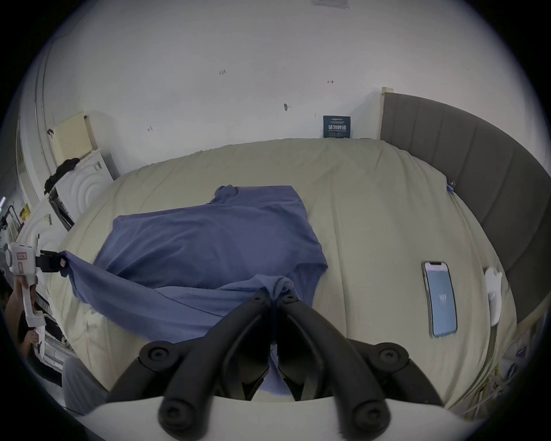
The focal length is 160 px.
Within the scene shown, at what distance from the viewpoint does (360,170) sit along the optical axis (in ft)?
1.58

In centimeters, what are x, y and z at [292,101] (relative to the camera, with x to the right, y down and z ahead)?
(10.1, -70.5, 79.5)

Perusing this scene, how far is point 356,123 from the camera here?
825mm

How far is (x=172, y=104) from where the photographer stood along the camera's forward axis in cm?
79.8

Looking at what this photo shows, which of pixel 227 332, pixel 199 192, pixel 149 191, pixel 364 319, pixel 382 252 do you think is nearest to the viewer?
pixel 227 332

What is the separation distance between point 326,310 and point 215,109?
1.16 meters

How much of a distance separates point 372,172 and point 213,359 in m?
0.58

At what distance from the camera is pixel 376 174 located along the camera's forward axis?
17.63 inches

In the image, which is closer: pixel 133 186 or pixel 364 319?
pixel 364 319

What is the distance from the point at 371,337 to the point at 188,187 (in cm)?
71.0

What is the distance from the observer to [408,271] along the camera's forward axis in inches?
8.66

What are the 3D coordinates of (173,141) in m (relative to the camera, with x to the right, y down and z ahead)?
(-0.784, -0.604, 0.995)

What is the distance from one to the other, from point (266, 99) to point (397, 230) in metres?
0.96

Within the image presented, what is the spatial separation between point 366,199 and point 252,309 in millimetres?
392

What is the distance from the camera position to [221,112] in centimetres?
85.8

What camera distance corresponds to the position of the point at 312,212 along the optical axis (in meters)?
0.37

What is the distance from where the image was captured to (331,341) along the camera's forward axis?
54mm

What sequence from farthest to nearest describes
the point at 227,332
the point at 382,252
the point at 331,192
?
1. the point at 331,192
2. the point at 382,252
3. the point at 227,332

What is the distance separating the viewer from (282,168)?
22.40 inches

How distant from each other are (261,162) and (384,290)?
0.62m

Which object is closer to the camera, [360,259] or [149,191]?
[360,259]

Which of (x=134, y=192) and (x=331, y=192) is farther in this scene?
(x=134, y=192)

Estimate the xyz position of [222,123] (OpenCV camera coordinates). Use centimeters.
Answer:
(-34.9, -63.9, 90.7)
